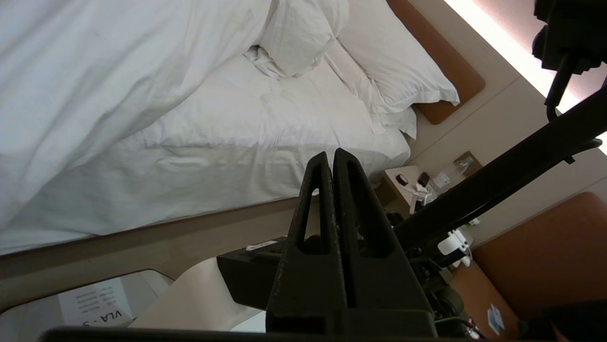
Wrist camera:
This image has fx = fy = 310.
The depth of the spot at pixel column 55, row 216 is 0.503 m.
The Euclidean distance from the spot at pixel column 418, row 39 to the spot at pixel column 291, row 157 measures 1.132 m.
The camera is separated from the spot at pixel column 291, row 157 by 0.828 m.
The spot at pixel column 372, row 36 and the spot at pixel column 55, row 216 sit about 1.310 m from each other.
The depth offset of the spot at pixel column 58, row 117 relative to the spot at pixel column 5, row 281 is -0.319 m.
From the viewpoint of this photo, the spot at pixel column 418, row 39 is 1.543 m away.
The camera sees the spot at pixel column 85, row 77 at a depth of 0.324 m.
